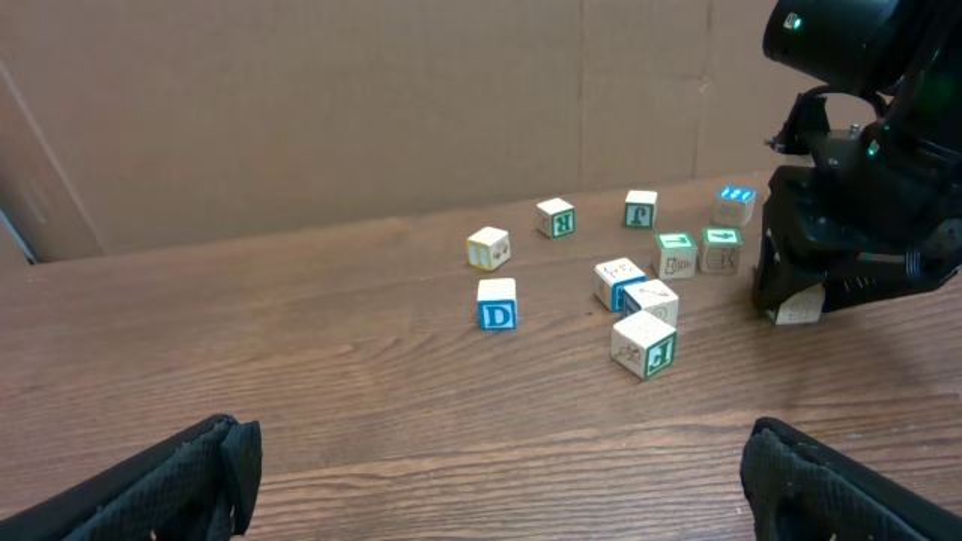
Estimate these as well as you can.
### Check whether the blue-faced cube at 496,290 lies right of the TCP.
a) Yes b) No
a

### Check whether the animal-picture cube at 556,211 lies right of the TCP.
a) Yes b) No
a

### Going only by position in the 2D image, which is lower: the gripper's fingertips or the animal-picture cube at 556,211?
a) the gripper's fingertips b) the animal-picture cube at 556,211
a

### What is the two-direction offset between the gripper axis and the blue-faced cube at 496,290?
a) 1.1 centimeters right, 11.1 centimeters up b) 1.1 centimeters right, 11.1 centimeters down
b

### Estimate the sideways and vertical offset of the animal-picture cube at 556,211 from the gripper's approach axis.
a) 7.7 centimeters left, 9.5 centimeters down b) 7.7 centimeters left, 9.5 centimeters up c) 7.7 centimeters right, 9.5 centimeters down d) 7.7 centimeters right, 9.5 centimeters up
c

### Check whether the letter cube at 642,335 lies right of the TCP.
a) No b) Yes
b

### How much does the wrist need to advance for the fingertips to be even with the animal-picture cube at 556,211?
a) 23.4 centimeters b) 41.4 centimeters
b

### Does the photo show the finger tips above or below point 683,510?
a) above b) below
a

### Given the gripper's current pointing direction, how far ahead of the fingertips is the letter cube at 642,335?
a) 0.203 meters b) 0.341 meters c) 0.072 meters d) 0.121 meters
a

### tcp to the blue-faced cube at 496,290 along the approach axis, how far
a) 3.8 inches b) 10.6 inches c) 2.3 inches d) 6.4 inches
b

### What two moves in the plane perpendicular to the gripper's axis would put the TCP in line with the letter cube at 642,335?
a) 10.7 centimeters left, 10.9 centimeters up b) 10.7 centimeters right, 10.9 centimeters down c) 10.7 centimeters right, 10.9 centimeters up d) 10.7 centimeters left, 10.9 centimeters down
b

